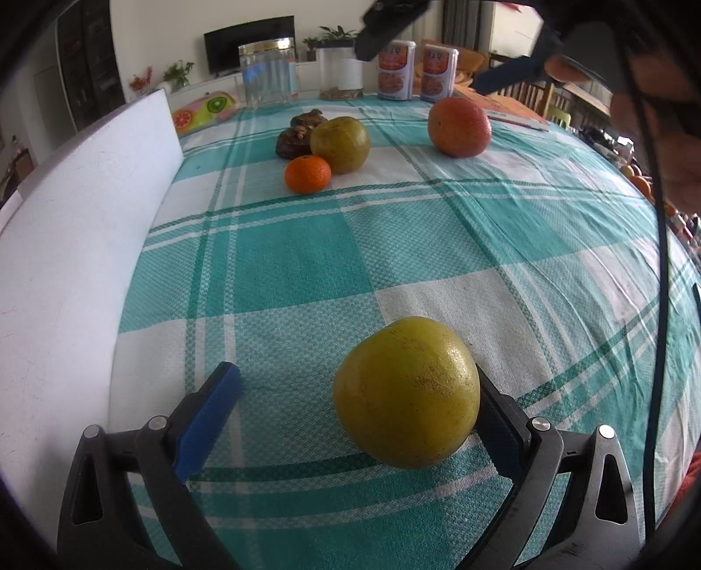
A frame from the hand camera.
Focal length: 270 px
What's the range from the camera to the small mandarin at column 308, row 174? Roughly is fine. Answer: 18 centimetres, roughly.
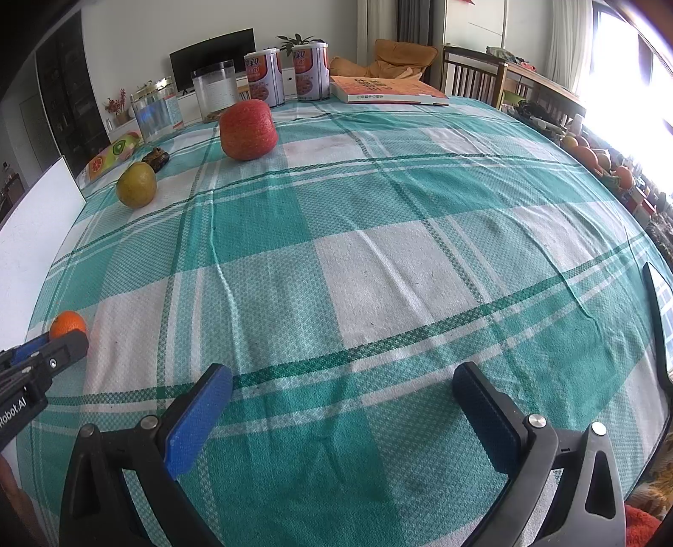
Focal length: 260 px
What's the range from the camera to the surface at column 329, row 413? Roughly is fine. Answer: 10 centimetres, roughly.
